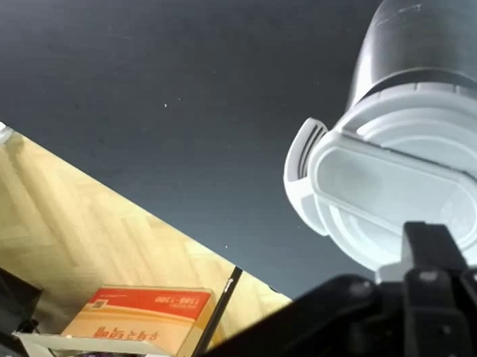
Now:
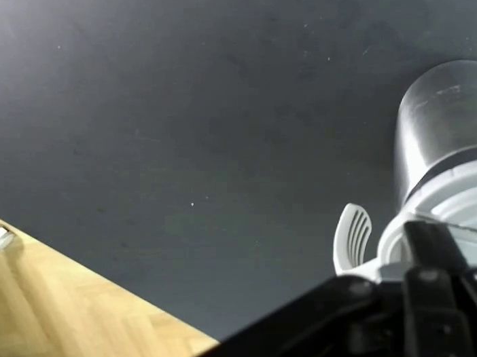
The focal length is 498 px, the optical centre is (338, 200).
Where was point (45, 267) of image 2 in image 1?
[45, 163]
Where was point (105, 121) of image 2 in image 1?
[78, 17]
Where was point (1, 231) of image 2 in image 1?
[0, 125]
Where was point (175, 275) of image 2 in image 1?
[153, 178]
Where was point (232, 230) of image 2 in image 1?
[208, 137]
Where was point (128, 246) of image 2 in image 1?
[106, 147]
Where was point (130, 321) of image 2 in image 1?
[129, 221]
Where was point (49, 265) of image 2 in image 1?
[49, 162]
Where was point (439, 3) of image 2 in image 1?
out of view
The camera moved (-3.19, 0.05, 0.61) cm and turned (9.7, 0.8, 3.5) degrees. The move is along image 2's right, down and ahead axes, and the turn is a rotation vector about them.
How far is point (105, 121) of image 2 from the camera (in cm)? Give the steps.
Same point in image 1: (78, 17)
Lens distortion: small
Without the rotation = (78, 17) rotated by (-9.7, -0.8, -3.5) degrees = (73, 122)
Parallax in x = 73 − 105 = -32 px
Pixels from centre = 73 − 338 = -265 px
Depth = (focal length × move right − pixels from centre × move ahead) / parallax = (498 × (-3.19) − (-265) × 0.61) / (-32) = (-1588.62 − (-161.65)) / (-32) = -1426.97 / (-32) = 44.6 cm
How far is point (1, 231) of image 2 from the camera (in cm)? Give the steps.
Same point in image 1: (0, 125)
Lens distortion: small
Without the rotation = (0, 125) rotated by (-9.7, -0.8, -3.5) degrees = (-9, 230)
Parallax in x = -9 − 1 = -10 px
Pixels from centre = -9 − 338 = -347 px
Depth = (focal length × move right − pixels from centre × move ahead) / parallax = (498 × (-3.19) − (-347) × 0.61) / (-10) = (-1588.62 − (-211.67)) / (-10) = -1376.95 / (-10) = 137.7 cm
